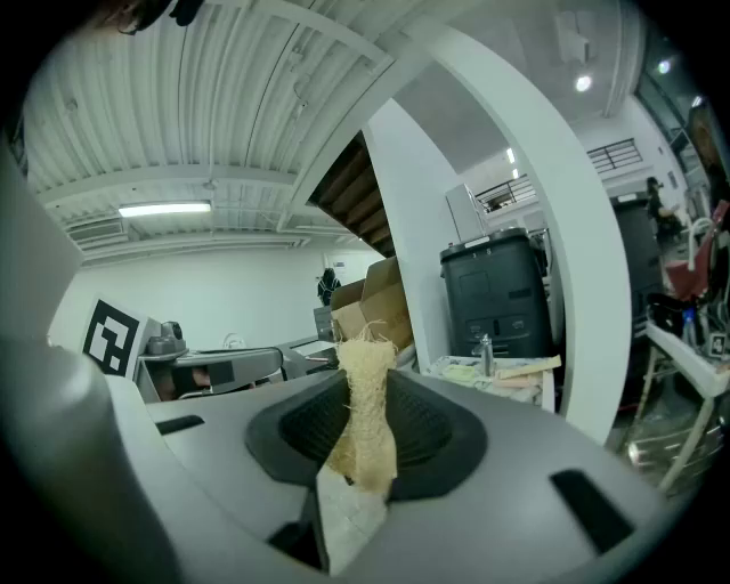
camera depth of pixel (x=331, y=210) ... 254.1cm.
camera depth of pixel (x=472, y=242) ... 78.2cm.
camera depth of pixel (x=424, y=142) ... 201.2cm.
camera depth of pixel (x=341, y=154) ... 173.9cm.
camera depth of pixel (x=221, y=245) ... 252.6cm.
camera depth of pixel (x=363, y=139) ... 145.0cm.
